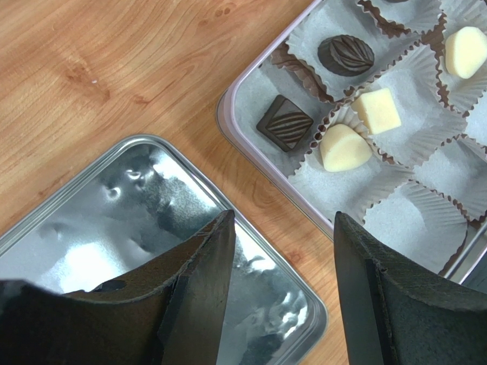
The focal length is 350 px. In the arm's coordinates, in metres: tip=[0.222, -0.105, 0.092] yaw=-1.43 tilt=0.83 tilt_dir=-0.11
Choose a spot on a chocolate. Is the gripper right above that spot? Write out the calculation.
Chocolate: pixel (344, 53)
Where the gripper would land: (250, 196)
Offset right in the image ≈ 0.054 m
Offset up in the image ≈ 0.091 m
Image right, in the arm's axes = (cos(yaw), sin(yaw)) = (cos(-1.43), sin(-1.43)) = (0.140, -0.990)
Image up, in the arm's axes = (-sin(yaw), cos(yaw)) = (0.990, 0.140)
Move = offset right × image right + offset up × image up = 0.054 × (0.140, -0.990) + 0.091 × (0.990, 0.140) = (0.098, -0.041) m
New position = tip + move = (0.222, -0.105) + (0.098, -0.041) = (0.320, -0.146) m
Distance to move = √(0.098² + (-0.041)²) = 0.106 m
Lined up (within 0.02 m)? 0.106 ≥ 0.02, so no
